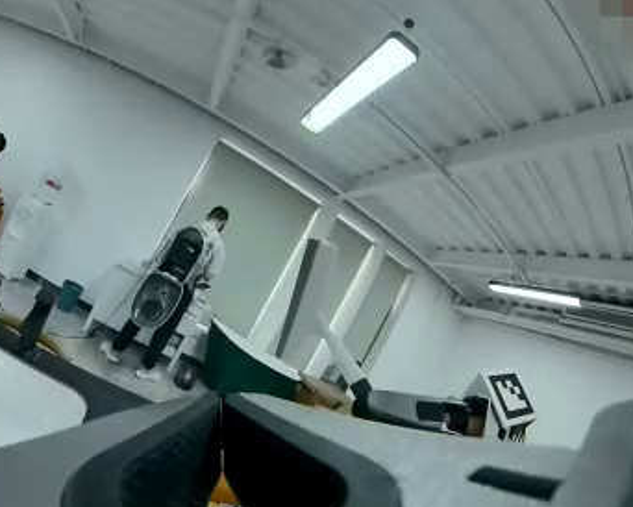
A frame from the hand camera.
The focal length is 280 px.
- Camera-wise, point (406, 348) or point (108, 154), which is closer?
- point (108, 154)
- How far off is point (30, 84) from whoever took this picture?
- 1.75 metres
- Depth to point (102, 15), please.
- 1.73 metres
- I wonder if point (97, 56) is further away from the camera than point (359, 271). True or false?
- false
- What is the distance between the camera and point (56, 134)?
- 1.98 metres
